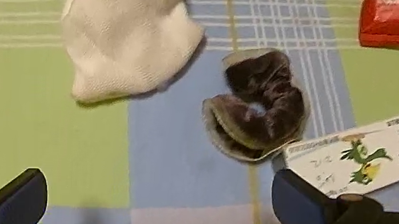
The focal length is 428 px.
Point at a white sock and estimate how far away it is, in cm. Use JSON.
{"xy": [124, 17], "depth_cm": 23.3}
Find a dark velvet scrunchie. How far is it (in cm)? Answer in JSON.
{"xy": [257, 110], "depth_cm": 22.2}
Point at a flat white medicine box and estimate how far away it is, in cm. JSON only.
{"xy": [371, 153], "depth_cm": 22.2}
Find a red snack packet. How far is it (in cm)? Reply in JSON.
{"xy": [385, 4], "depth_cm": 27.6}
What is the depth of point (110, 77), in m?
0.238
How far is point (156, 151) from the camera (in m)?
0.242
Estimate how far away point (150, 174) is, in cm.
23.5
